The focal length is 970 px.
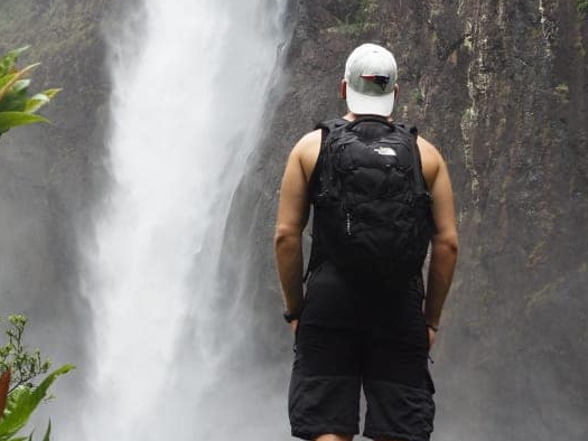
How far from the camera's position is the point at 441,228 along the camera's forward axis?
3332mm

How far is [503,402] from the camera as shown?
14357 millimetres

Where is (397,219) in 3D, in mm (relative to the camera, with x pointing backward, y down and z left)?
(-3096, -6, -327)

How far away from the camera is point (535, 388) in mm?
13926

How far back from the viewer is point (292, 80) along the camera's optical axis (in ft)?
59.5

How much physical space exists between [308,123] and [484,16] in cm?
392

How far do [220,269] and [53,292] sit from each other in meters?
5.56

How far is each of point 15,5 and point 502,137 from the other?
58.1 ft

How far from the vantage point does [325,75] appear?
17784mm

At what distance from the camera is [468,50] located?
15366mm

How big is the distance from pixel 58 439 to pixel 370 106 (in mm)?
17162

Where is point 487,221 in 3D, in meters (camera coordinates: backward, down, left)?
(-14.80, -0.01, -2.94)

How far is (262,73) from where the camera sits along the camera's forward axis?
62.7ft

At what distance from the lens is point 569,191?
13894mm

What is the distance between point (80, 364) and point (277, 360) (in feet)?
17.1

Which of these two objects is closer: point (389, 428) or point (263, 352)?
point (389, 428)

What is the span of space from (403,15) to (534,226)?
4.85m

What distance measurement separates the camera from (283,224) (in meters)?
3.29

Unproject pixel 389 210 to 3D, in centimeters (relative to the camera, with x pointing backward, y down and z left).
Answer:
(-309, -3, -30)
